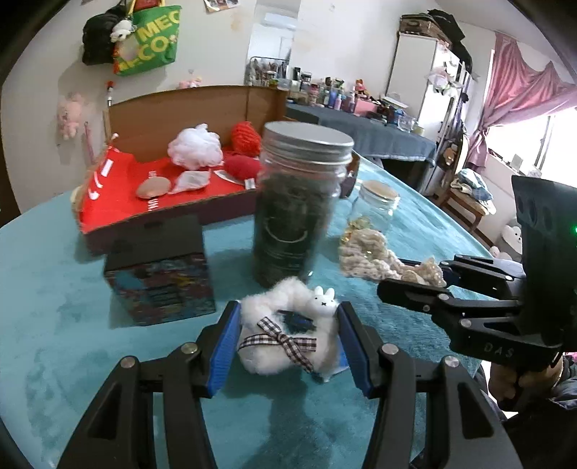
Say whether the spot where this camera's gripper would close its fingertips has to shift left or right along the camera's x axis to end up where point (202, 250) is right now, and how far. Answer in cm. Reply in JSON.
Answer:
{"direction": "left", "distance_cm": 4.9}

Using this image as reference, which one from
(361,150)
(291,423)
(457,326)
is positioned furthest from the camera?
(361,150)

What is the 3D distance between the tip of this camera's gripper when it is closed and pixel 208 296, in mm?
59

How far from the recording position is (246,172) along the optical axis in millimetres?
299

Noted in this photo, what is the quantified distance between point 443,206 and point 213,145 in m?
2.302

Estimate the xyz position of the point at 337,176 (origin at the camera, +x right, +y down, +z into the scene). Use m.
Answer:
(0.029, -0.045, 0.126)

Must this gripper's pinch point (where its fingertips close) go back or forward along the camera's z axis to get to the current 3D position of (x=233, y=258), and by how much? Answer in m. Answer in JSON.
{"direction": "forward", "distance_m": 0.077}

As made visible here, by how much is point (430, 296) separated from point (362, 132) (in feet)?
3.402

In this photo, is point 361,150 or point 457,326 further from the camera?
point 361,150

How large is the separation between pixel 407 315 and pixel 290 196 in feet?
0.508

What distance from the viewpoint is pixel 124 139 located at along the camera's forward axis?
287mm

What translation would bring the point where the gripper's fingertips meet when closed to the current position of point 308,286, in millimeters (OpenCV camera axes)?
(18, -3, 65)

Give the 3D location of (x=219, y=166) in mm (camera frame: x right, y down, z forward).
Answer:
(-120, -144, 346)

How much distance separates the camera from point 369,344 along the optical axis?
3.04 inches

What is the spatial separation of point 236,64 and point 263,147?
1363 millimetres

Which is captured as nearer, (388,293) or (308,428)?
(308,428)

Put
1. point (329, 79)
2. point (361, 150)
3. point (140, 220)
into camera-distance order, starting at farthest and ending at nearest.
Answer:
1. point (329, 79)
2. point (361, 150)
3. point (140, 220)

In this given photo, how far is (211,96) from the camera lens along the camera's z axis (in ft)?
1.081

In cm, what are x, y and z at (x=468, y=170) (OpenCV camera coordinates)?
(170.1, -75.9, 148.3)

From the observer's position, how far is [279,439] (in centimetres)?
9.9

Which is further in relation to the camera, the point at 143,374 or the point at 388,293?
the point at 388,293

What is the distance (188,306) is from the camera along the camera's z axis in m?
0.144

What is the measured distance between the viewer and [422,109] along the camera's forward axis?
4.217ft

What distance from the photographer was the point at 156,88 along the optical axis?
816mm

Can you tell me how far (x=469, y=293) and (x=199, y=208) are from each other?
33.6 centimetres

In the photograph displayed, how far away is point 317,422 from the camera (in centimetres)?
11.0

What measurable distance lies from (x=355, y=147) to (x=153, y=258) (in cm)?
106.8
